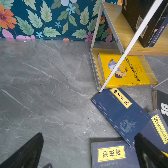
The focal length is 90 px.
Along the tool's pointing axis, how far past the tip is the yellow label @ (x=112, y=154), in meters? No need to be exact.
around 0.10 m

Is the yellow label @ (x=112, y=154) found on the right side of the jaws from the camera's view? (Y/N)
Y

